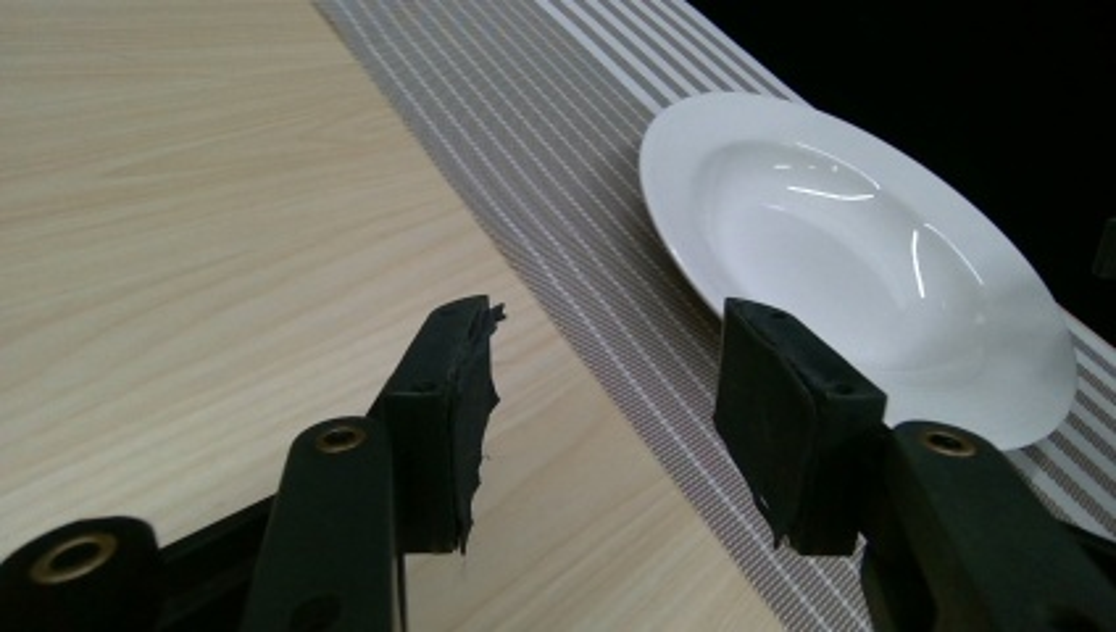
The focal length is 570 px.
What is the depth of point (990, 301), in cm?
27.9
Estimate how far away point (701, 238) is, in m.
0.245
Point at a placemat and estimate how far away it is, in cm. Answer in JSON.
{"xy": [527, 85], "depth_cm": 32.8}
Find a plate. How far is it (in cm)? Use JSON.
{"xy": [811, 225], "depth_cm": 32.2}
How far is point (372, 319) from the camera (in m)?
0.205
